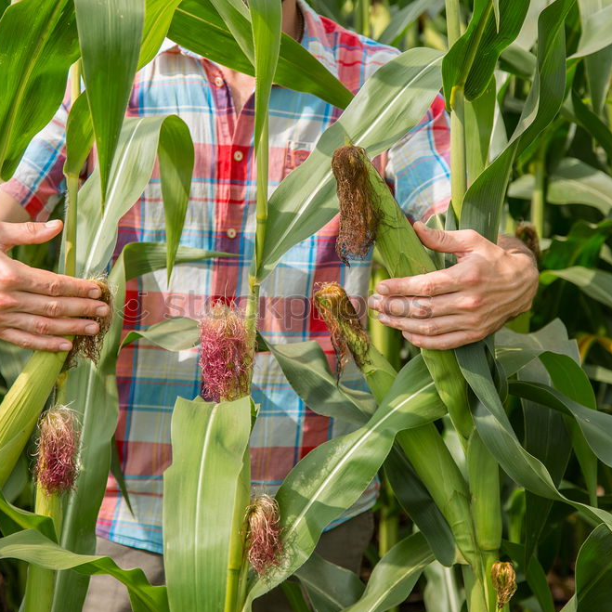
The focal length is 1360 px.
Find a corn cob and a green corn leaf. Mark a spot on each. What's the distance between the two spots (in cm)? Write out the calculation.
Corn cob: at (397, 252), depth ≈ 121.3 cm
Green corn leaf: at (345, 470), depth ≈ 122.8 cm
Gap in the image plane ≈ 20.1 cm
Depth gap = 122.8 − 121.3 = 1.5 cm
Straight-line distance = √(gap in the image plane² + depth gap²) = √(20.1² + 1.5²) = 20.2 cm
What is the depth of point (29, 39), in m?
1.158
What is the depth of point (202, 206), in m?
1.613
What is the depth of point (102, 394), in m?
1.305
